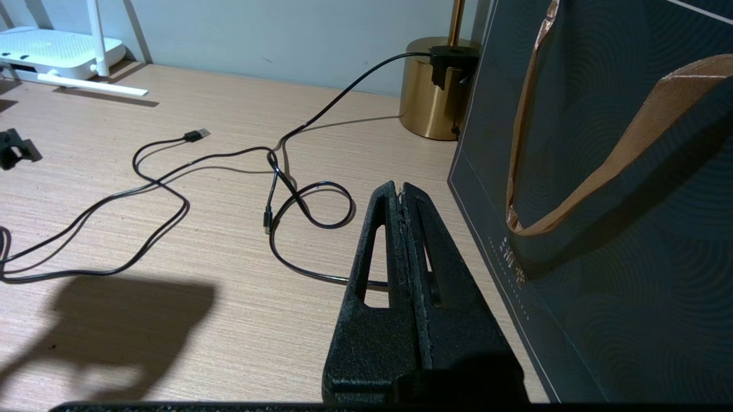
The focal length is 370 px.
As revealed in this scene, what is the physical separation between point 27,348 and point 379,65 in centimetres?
52.3

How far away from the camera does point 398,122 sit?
54.0 cm

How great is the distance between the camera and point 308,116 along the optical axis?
53.7 centimetres

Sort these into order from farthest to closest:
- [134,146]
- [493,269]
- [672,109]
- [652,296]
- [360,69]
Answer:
[360,69] → [134,146] → [493,269] → [652,296] → [672,109]

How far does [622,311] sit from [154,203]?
1.377ft

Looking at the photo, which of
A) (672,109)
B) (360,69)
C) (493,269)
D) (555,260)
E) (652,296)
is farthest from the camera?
(360,69)

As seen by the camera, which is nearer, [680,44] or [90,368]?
[680,44]

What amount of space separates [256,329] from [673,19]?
31.7 cm

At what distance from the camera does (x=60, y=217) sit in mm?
374

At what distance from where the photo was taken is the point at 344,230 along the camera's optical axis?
1.243ft

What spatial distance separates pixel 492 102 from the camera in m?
0.330

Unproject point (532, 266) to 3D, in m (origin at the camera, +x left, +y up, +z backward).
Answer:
(-0.129, -0.046, -0.284)

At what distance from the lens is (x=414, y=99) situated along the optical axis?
501mm

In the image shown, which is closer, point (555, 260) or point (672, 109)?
point (672, 109)

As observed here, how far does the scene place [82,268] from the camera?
0.330 metres

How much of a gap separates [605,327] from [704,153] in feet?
0.370

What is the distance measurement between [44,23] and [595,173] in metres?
0.874

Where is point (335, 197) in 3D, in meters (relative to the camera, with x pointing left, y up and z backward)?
(0.034, 0.011, -0.417)

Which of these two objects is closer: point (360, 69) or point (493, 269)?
point (493, 269)

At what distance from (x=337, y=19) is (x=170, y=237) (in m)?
0.395

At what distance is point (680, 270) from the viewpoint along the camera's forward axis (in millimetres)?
171

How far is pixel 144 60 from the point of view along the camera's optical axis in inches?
25.98

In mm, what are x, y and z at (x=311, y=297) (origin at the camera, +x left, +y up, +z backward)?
(47, -78, -318)
